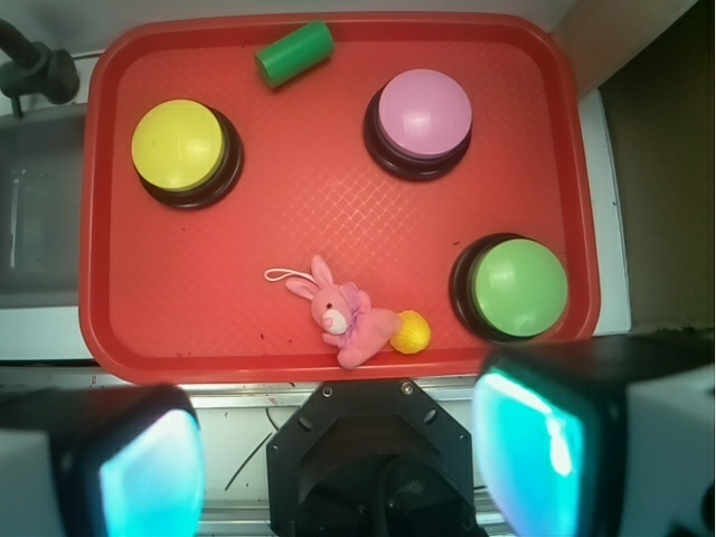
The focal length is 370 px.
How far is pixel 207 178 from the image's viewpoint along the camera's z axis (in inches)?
10.98

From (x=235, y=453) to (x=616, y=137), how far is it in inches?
16.69

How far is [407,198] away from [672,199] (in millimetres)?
207

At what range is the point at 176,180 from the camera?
27.3 cm

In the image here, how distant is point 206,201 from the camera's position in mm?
292

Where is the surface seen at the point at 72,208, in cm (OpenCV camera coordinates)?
(-22.8, -5.6, 30.1)

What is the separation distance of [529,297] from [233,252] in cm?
22.9

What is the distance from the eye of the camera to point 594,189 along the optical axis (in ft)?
1.026

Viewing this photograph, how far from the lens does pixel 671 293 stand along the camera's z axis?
10.51 inches

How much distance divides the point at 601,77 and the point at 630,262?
15.7cm

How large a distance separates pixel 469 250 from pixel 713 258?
0.171 m

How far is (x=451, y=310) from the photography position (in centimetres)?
29.6

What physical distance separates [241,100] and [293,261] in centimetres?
14.6

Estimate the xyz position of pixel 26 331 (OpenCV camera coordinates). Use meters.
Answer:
(-0.265, 0.049, 0.291)

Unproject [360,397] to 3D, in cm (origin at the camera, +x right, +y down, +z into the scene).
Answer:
(1.5, 9.2, 27.3)

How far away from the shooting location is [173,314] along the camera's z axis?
0.958ft

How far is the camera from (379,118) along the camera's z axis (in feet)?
0.902

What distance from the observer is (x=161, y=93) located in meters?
0.308
